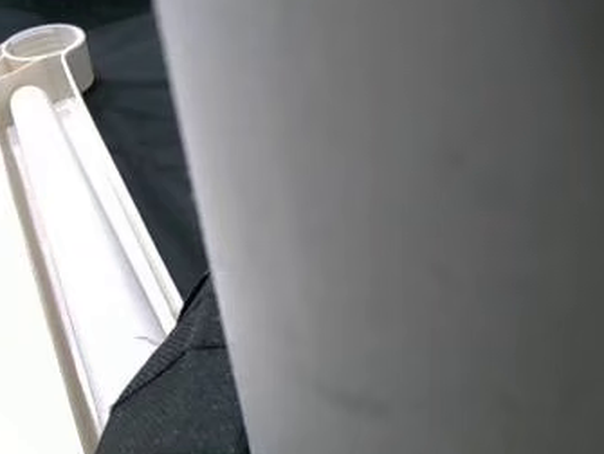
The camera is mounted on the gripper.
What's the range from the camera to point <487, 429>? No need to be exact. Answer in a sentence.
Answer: Point <487, 429> is at a depth of 0.05m.
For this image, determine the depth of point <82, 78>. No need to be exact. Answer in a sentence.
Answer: In camera coordinates, point <82, 78> has a depth of 0.47m.
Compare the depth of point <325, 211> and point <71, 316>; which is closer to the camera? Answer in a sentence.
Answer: When point <325, 211> and point <71, 316> are compared by distance to the camera, the closer is point <325, 211>.
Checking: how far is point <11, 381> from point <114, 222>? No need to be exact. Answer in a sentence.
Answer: Measured point to point, point <11, 381> and point <114, 222> are 0.08m apart.
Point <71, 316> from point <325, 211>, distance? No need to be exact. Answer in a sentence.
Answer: The distance separating point <71, 316> and point <325, 211> is roughly 0.27m.
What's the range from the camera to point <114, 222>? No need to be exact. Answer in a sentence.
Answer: Point <114, 222> lies at roughly 0.34m from the camera.
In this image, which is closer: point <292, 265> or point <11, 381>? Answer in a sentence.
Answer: Of point <292, 265> and point <11, 381>, the one in front from the camera's view is point <292, 265>.
